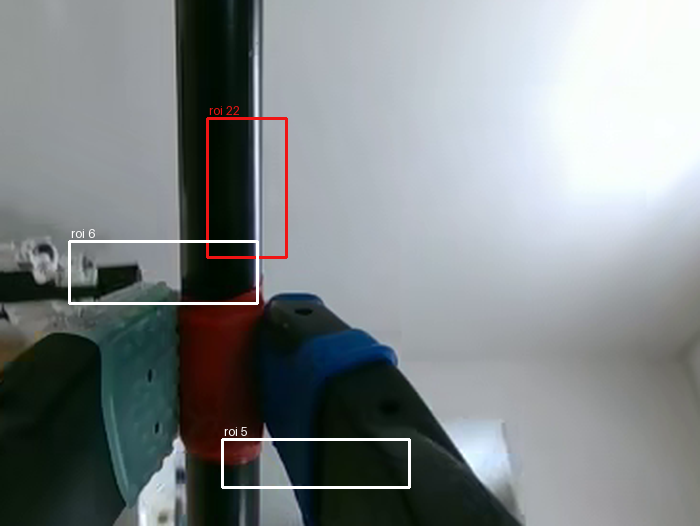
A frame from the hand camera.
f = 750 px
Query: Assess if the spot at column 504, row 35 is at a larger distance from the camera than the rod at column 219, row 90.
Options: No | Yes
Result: Yes
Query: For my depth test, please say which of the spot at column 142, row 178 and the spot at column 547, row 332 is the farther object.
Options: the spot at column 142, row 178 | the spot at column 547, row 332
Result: the spot at column 547, row 332
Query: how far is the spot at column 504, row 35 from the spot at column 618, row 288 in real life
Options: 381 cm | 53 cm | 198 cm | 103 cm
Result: 103 cm
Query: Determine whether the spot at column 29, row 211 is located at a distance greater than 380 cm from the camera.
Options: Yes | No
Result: No
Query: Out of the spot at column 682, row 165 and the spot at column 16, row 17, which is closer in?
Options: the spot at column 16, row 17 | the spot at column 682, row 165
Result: the spot at column 16, row 17
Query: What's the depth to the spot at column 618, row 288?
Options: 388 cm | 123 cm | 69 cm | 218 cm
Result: 218 cm
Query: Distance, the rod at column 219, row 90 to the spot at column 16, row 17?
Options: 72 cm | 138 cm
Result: 138 cm
